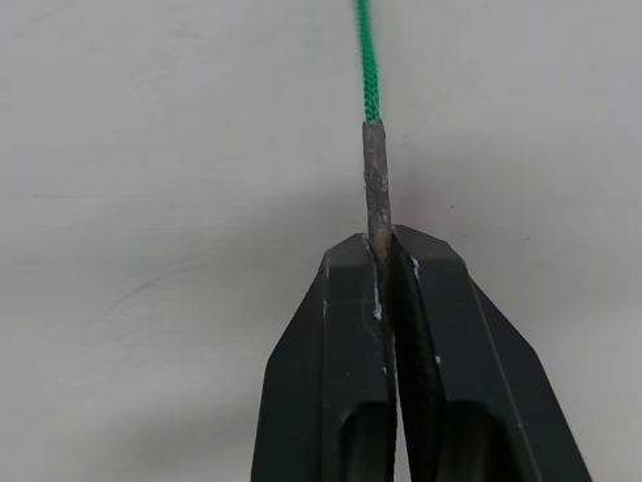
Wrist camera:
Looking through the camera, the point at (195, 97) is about 4.0 inches away.
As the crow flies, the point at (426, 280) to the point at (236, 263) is 1.7 inches.
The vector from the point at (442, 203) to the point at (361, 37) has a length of 1.4 inches.
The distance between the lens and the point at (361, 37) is 3.9 inches.
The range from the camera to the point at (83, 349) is 4.1 inches.
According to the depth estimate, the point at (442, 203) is 3.9 inches from the camera.
